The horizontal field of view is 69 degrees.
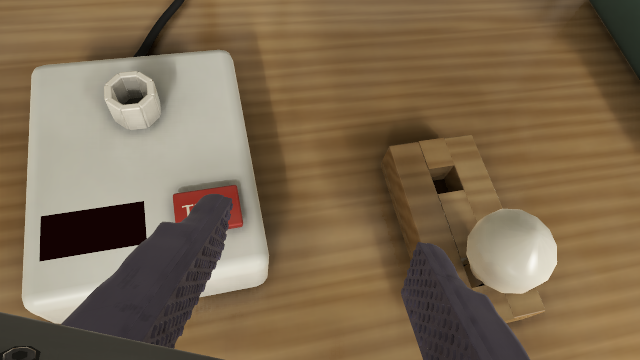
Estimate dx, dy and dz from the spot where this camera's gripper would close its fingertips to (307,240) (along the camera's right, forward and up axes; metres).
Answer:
(-0.008, 0.112, -0.012)

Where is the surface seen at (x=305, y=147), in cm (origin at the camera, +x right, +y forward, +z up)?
(-1.0, 32.6, 2.3)

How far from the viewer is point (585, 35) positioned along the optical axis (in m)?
0.41

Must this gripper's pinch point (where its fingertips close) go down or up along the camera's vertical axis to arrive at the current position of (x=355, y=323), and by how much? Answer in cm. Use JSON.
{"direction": "down", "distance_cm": 5.8}

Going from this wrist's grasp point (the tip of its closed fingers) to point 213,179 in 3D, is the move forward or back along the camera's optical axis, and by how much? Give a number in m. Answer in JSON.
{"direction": "forward", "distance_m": 0.074}

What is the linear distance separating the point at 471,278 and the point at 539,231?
0.06 meters

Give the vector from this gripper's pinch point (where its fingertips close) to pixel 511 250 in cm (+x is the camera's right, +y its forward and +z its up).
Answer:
(9.1, 3.8, -0.7)

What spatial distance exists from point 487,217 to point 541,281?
0.128 feet

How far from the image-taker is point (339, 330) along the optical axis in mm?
273

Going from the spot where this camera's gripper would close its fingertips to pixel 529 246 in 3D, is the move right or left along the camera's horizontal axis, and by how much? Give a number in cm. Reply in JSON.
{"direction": "right", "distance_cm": 9.9}

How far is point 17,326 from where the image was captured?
67 mm

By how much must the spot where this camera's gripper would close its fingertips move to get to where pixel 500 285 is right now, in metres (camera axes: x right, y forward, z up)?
(0.089, 0.047, -0.025)

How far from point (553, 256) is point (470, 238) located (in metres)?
0.04

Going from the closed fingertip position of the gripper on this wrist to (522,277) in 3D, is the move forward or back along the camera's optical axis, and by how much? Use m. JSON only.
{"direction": "forward", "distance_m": 0.038}

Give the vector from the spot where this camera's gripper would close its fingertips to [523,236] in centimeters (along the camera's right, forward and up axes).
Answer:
(9.6, 3.7, 0.0)

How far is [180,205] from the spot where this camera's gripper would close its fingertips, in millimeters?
94

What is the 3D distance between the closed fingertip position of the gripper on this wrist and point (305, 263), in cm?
10.8

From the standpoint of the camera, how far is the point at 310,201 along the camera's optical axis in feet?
1.01

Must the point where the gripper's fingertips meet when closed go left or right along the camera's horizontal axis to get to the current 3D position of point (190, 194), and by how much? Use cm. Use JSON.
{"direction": "left", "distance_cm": 6.8}

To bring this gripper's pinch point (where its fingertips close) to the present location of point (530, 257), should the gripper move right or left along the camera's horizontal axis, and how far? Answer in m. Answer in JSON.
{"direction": "right", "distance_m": 0.099}
